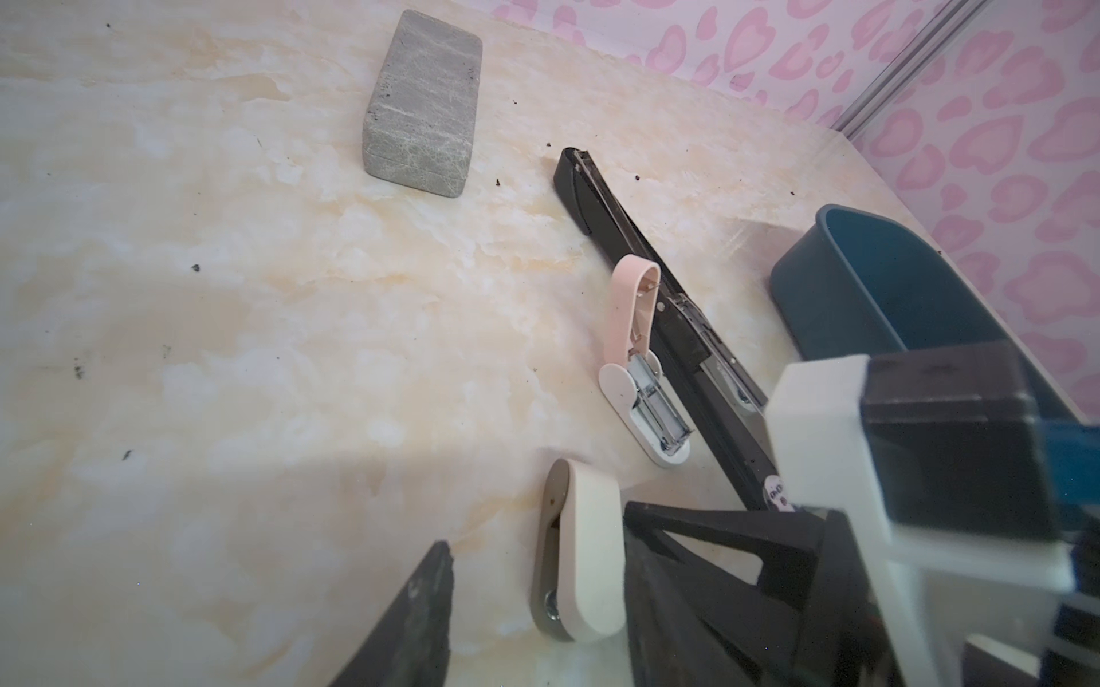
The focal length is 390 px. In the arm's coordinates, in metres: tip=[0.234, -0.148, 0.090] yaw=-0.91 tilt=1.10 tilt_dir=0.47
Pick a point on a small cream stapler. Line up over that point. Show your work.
Small cream stapler: at (586, 536)
Where the gripper would land: (463, 591)
Gap right in the picture ≈ 0.038 m
Gap up in the picture ≈ 0.015 m
Picture right, in the arm's axes = (cos(yaw), sin(yaw)) = (cos(-0.91), sin(-0.91)) = (0.614, -0.790)
Picture up, in the arm's axes = (-sin(yaw), cos(yaw)) = (0.790, 0.614)
Move = gap right · picture right + gap up · picture up = 0.038 · (0.614, -0.790) + 0.015 · (0.790, 0.614) = (0.035, -0.021) m
Target = tip + move = (0.234, -0.148) + (0.035, -0.021) = (0.269, -0.169) m
Length of the move = √(0.035² + (-0.021)²) = 0.041 m
Lined up before the move (within 0.02 m)? 0.041 ≥ 0.02, so no
